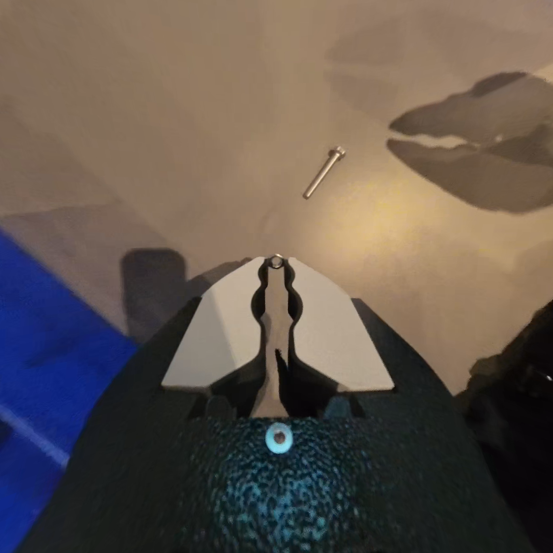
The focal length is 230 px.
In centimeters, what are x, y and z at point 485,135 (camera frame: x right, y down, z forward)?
(17.3, -11.7, 19.2)

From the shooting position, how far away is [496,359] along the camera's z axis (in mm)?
217

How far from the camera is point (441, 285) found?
0.679 feet

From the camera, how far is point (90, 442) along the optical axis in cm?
5.2

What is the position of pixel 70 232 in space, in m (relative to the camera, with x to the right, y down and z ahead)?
(-0.169, -0.036, 0.190)

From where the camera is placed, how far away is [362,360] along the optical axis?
71 mm

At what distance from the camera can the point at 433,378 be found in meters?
0.066

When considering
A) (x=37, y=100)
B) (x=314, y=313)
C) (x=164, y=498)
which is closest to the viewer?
(x=164, y=498)

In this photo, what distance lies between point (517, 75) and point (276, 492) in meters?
0.315

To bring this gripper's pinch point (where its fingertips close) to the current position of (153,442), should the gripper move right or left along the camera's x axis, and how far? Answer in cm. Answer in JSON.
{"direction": "left", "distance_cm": 2.6}

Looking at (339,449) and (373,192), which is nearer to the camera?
(339,449)

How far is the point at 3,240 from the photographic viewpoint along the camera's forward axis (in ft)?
0.595

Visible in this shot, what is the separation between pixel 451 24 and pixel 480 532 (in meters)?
0.297

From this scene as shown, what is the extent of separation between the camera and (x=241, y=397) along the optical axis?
7.4 cm

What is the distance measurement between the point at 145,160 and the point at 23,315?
13.5 cm

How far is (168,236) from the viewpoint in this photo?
0.636 ft

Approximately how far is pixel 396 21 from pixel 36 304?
33.5 cm

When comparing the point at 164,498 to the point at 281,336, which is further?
the point at 281,336

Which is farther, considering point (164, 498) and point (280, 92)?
point (280, 92)

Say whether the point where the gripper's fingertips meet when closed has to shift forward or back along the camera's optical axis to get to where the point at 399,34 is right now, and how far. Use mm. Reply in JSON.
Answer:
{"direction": "forward", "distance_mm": 37}

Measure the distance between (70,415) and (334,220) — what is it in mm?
209

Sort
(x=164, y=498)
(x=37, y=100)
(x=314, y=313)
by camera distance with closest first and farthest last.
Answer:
(x=164, y=498) → (x=314, y=313) → (x=37, y=100)

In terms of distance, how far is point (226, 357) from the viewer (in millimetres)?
71

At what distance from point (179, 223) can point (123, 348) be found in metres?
0.111

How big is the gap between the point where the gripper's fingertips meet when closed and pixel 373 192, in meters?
0.114

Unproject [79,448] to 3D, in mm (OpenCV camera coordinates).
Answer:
(-43, 38, 51)

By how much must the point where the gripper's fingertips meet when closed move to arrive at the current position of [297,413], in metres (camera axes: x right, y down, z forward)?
(0.019, 0.136, 0.072)
